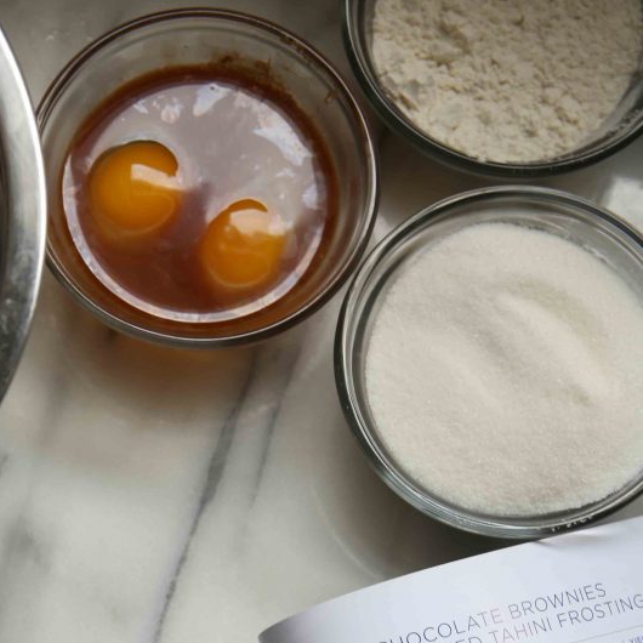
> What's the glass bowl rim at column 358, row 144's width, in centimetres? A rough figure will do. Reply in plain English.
From the image, the width of the glass bowl rim at column 358, row 144 is estimated at 12 centimetres.
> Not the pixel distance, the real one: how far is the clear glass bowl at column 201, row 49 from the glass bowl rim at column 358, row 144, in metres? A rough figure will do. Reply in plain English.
The glass bowl rim at column 358, row 144 lies at a distance from the clear glass bowl at column 201, row 49 of about 0.07 metres.
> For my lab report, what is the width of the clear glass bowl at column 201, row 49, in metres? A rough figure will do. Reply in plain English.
Measured across, the clear glass bowl at column 201, row 49 comes to 0.12 metres.
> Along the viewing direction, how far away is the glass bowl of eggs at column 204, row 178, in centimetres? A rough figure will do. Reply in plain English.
In camera coordinates, the glass bowl of eggs at column 204, row 178 has a depth of 66 centimetres.
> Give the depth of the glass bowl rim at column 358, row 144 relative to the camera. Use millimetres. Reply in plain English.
In camera coordinates, the glass bowl rim at column 358, row 144 has a depth of 659 millimetres.
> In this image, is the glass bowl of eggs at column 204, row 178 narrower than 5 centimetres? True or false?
False
